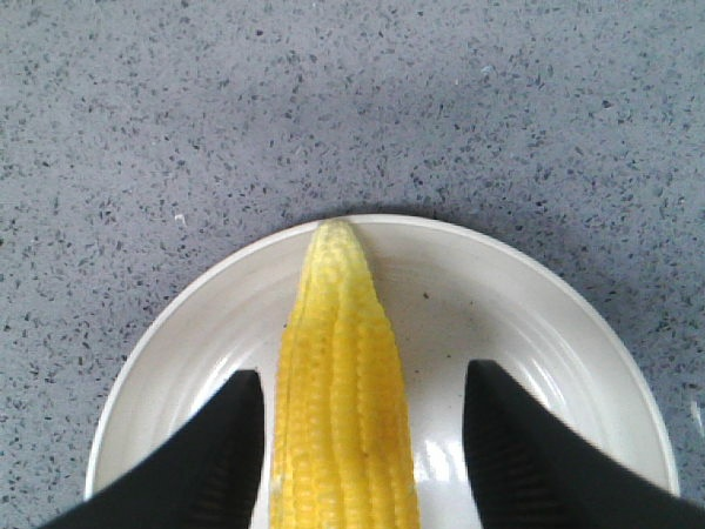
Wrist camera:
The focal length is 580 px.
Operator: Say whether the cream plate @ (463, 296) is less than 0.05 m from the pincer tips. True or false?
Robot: False.
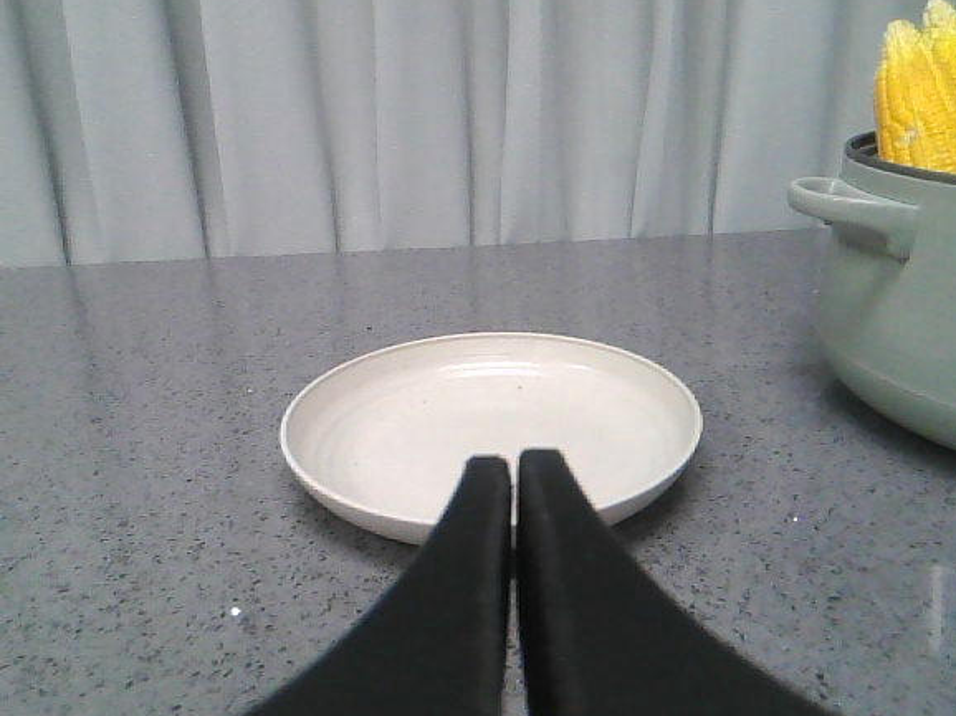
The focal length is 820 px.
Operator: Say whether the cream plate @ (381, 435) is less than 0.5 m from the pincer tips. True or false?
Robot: True.
